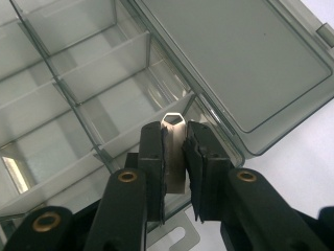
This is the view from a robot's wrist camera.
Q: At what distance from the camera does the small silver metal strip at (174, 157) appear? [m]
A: 0.092 metres
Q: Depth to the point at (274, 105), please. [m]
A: 0.183 metres
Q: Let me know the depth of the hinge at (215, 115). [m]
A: 0.134 metres
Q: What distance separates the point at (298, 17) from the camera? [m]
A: 0.210 metres
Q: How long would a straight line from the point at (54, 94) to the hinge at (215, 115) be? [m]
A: 0.098 metres
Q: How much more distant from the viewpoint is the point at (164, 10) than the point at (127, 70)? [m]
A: 0.032 metres
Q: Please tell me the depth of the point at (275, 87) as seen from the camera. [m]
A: 0.187 metres
